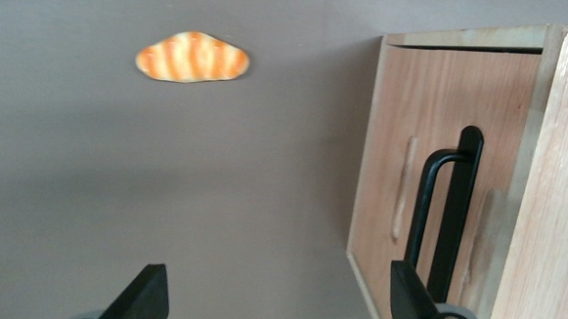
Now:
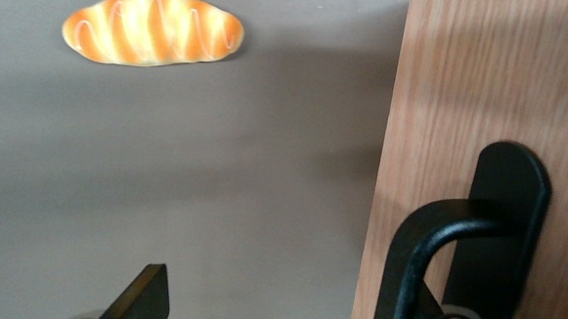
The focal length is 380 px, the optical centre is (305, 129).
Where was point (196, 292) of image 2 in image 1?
[212, 244]
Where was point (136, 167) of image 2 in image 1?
[175, 150]
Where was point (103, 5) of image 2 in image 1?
[161, 44]
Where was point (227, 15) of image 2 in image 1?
[237, 50]
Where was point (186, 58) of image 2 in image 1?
[211, 77]
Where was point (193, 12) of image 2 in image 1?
[216, 48]
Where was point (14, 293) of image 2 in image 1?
[91, 234]
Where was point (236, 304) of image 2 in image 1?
[240, 256]
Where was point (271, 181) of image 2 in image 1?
[266, 164]
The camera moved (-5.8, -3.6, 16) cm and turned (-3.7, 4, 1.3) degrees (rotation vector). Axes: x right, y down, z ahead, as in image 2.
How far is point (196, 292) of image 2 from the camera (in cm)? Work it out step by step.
Same point in image 1: (212, 244)
Lens distortion: small
With the camera's turn undone = (212, 244) rotated by (3.7, -4, -1.3) degrees = (188, 222)
Disparity in y = 222 − 292 = -70 px
Pixels from centre = 222 − 129 = 93 px
Depth = (focal length × move down − pixels from centre × move ahead) / disparity = (380 × (-3.6) − 93 × 16) / (-70) = (-1368 − 1488) / (-70) = -2856 / (-70) = 40.8 cm
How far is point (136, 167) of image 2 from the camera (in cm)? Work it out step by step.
Same point in image 1: (175, 150)
Lens distortion: small
With the camera's turn undone = (175, 150) rotated by (3.7, -4, -1.3) degrees = (145, 129)
Disparity in y = 129 − 167 = -38 px
Pixels from centre = 129 − 129 = 0 px
Depth = (focal length × move down − pixels from centre × move ahead) / disparity = (380 × (-3.6) − 0 × 16) / (-38) = (-1368 − 0) / (-38) = -1368 / (-38) = 36.0 cm
